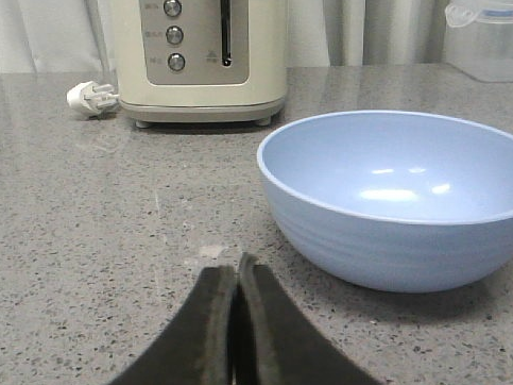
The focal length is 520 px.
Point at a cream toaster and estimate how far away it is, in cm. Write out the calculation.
Location: (200, 34)
Opposite edges: (114, 37), (286, 37)
Span in pixels = 286 - 114 = 172 px
Physical span ≈ 13.8 cm
Distance = focal length * physical span / span in pixels = 520 * 13.8 / 172 = 41.7 cm
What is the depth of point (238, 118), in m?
0.434
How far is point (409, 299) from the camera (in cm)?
23.9
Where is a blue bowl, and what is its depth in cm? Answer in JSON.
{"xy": [409, 196], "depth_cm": 30.1}
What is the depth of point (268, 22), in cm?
40.7
